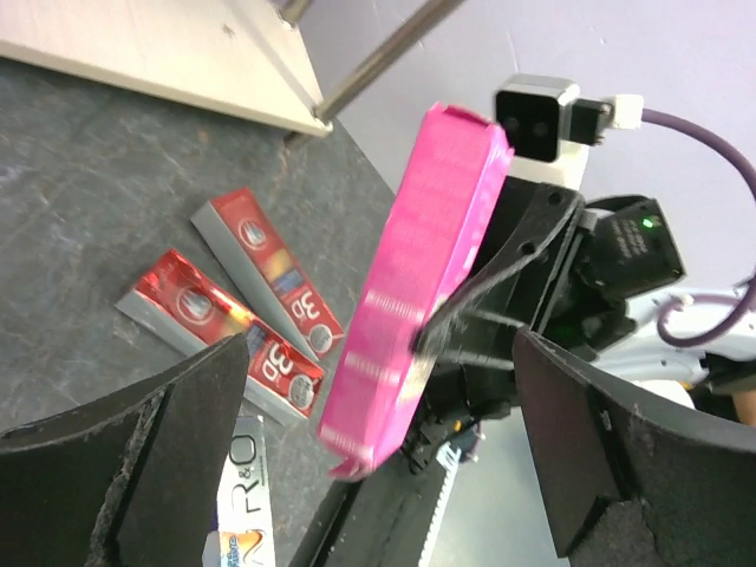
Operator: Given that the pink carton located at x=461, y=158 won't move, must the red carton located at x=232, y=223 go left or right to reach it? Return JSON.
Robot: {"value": "right"}
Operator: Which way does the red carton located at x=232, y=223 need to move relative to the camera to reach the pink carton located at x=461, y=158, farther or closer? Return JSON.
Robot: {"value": "closer"}
